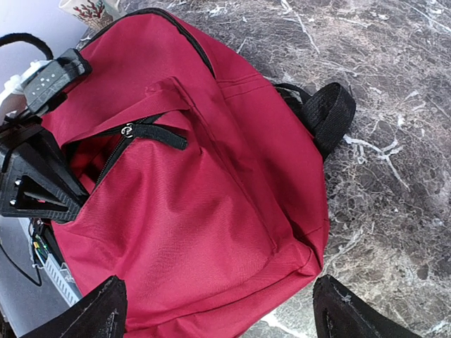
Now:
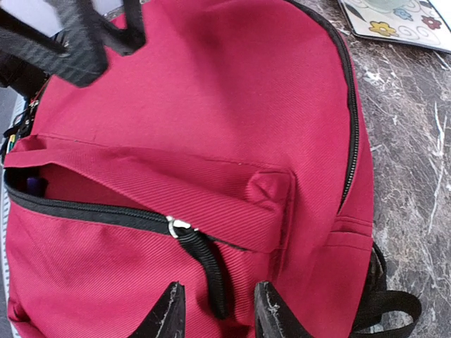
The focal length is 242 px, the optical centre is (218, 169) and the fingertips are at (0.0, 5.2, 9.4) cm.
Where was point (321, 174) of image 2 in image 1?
[188, 70]
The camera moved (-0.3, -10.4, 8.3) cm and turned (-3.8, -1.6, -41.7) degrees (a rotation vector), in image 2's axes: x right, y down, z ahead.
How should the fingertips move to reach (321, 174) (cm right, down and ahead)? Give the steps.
Match in image 1: (188, 70)
Lens distortion: too large to triangulate
Estimated depth ≈ 12.1 cm
Right of the camera ≈ 5.5 cm
Down from the camera ≈ 0.3 cm
Offset = (right, down, depth) − fingertips = (5.5, 0.3, 12.1) − (0.0, 5.2, 9.4) = (5.5, -4.9, 2.7) cm
Would closing now pinch that exact spot? no
